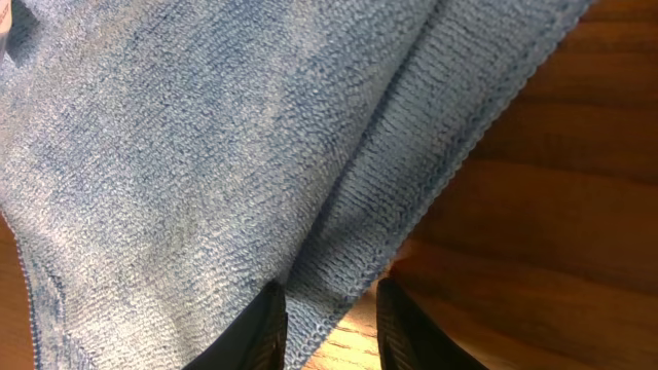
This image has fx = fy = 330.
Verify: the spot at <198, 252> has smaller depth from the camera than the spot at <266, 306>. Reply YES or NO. NO
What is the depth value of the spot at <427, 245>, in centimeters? 9.0 centimeters
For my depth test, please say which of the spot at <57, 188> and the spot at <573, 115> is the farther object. the spot at <57, 188>
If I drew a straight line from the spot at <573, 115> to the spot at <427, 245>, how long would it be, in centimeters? 4.5 centimeters
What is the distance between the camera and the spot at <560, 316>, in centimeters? 8.0 centimeters
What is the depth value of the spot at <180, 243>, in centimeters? 10.2 centimeters
